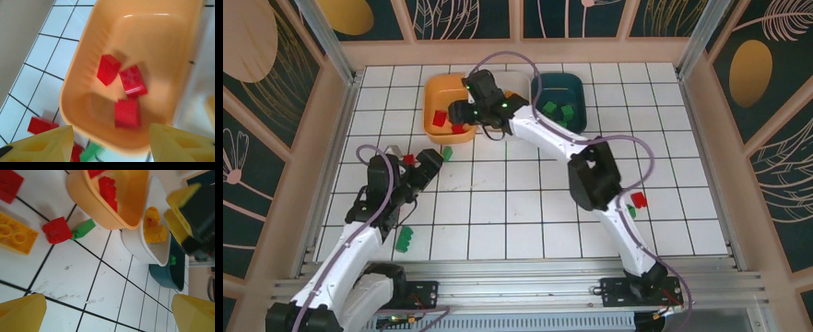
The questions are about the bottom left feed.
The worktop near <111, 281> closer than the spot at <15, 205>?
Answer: no
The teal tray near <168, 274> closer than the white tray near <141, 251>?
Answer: no
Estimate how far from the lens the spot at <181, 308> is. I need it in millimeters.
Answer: about 82 mm
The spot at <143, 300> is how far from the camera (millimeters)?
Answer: about 380 mm
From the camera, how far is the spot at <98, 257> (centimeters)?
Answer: about 26.8 cm
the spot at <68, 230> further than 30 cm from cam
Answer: no
